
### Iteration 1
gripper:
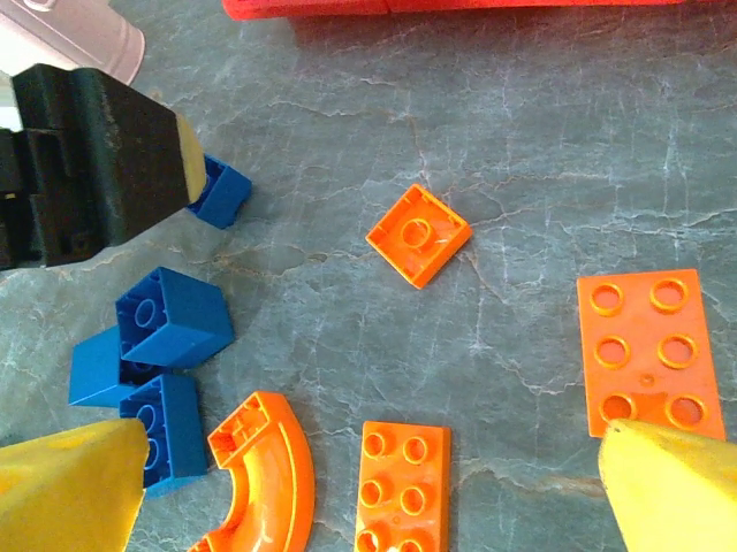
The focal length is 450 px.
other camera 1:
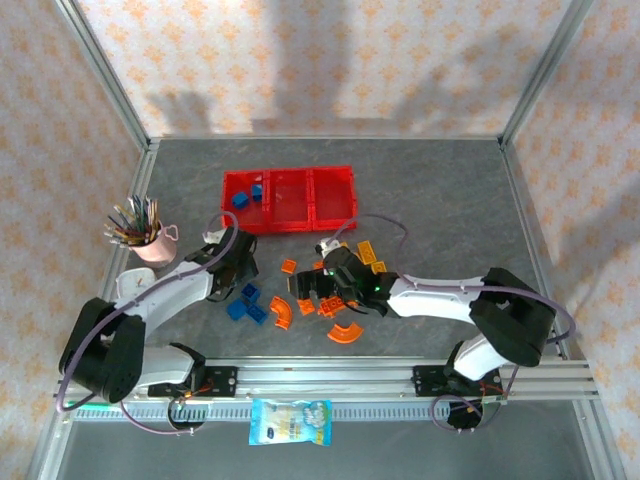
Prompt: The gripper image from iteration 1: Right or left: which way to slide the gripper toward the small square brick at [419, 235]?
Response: right


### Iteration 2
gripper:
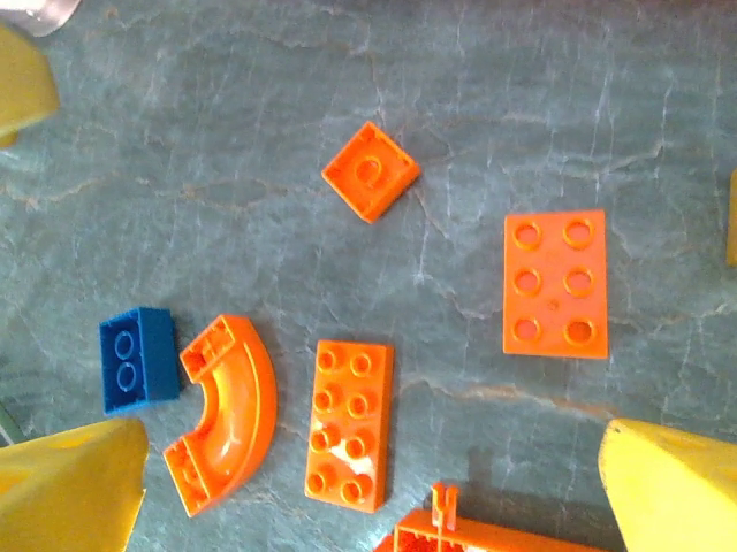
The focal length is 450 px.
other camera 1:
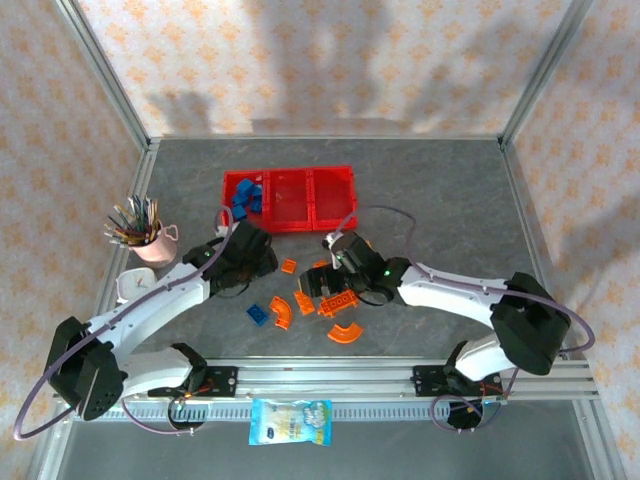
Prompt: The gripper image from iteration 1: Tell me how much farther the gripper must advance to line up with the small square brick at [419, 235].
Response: about 4.1 in

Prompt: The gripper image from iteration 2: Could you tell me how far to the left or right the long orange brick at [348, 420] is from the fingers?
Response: 0.4 in to the left


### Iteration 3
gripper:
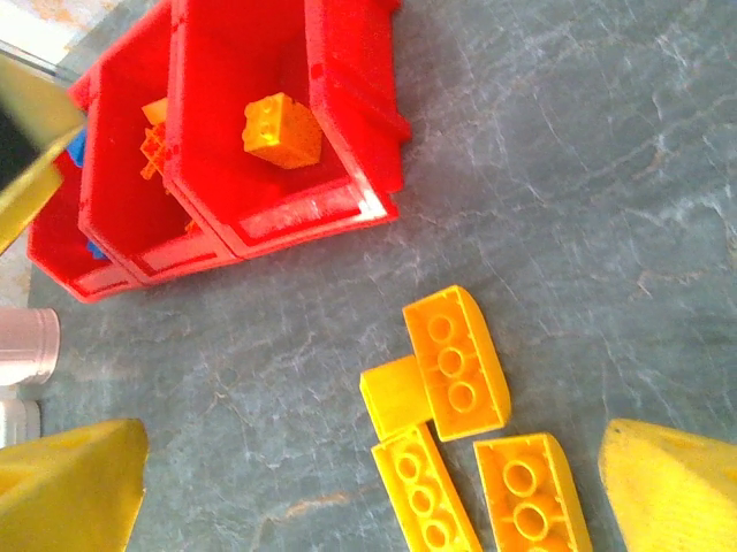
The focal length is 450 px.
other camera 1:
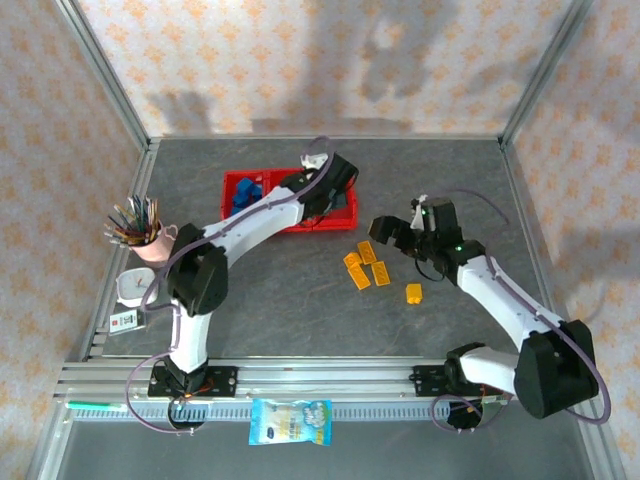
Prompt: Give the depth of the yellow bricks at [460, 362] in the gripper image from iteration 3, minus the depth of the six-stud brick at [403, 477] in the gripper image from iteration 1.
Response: 2.0 in

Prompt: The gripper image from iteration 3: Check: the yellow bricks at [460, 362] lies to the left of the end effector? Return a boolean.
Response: false

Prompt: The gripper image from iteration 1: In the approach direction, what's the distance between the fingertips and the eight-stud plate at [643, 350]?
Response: about 1.4 in

